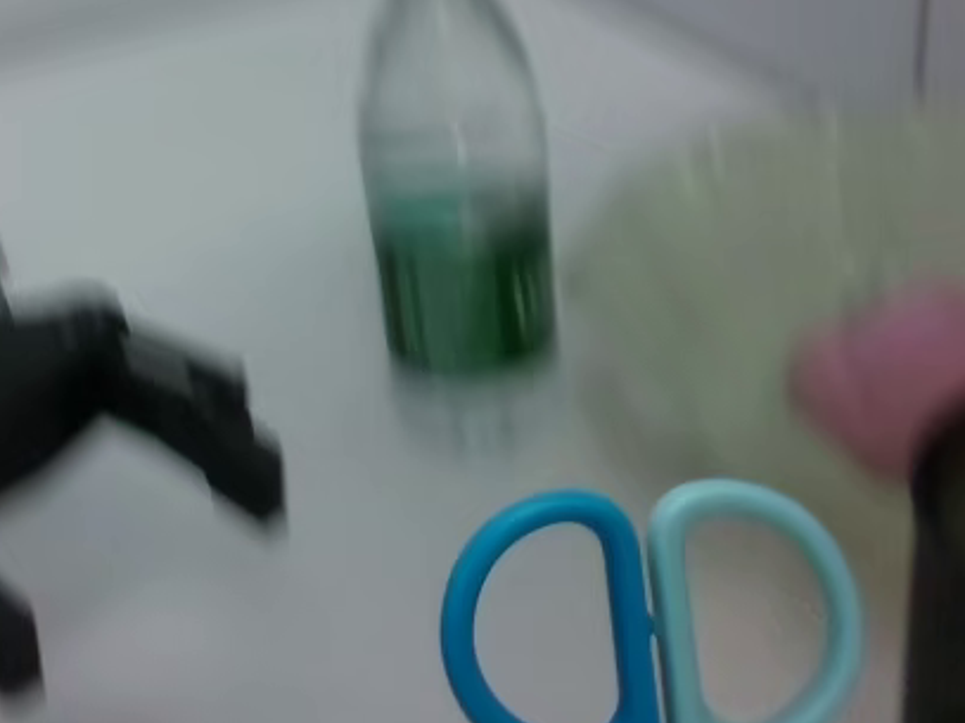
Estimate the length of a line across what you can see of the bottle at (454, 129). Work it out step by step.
Physical size ≈ 5.6 cm
Endpoints: (362, 135), (544, 125)
Apparent size = √((544 − 362)² + (135 − 125)²) = 182 px
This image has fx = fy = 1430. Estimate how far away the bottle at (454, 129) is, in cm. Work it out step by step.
Depth = focal length × physical size ÷ apparent size = 1430 × 5.6 ÷ 182 = 44.0 cm
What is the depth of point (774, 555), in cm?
42.6
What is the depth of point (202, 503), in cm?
47.9
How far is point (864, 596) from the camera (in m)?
0.41
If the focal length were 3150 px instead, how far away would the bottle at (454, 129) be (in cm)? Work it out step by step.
Depth = focal length × physical size ÷ apparent size = 3150 × 5.6 ÷ 182 = 96.9 cm
